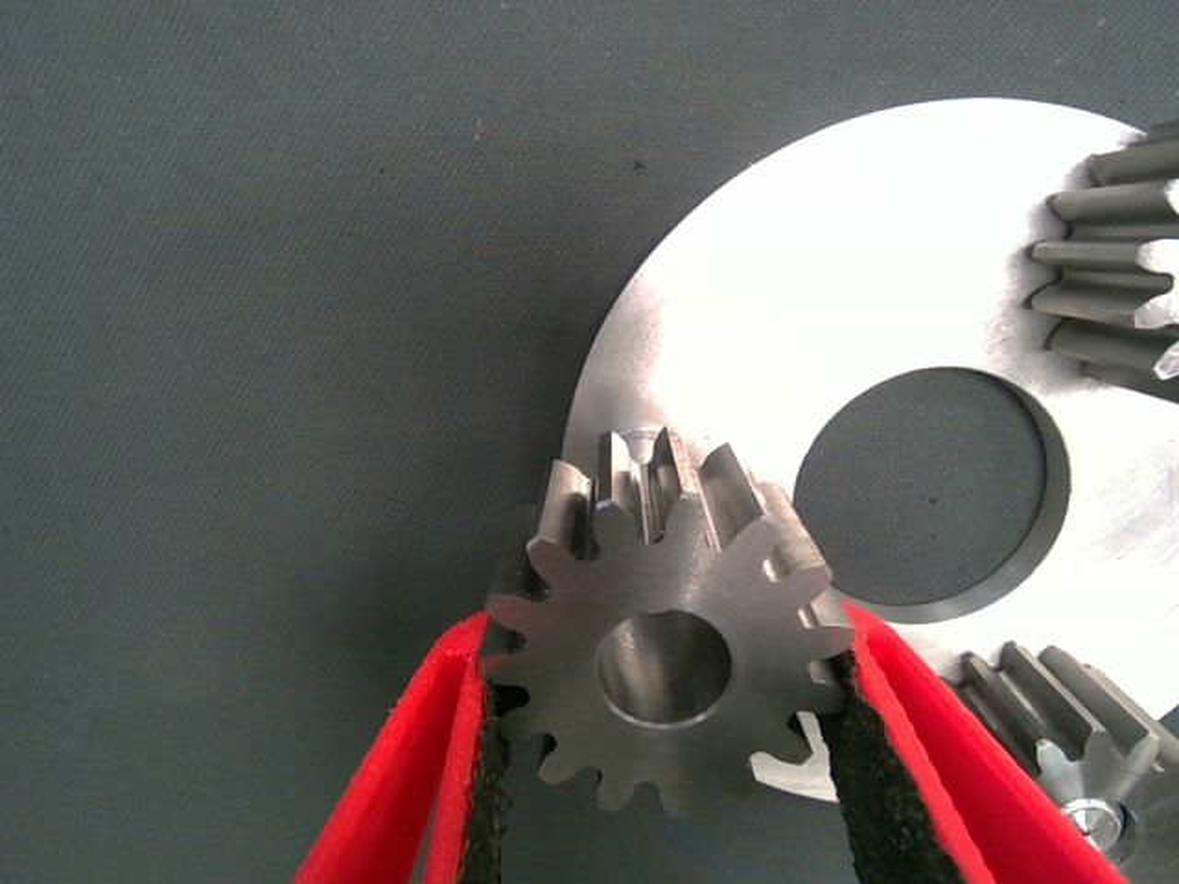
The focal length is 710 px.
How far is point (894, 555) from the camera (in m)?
0.140
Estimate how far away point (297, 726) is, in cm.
15.8
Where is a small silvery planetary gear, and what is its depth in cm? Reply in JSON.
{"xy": [665, 603], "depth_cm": 7.6}
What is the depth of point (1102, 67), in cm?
11.6
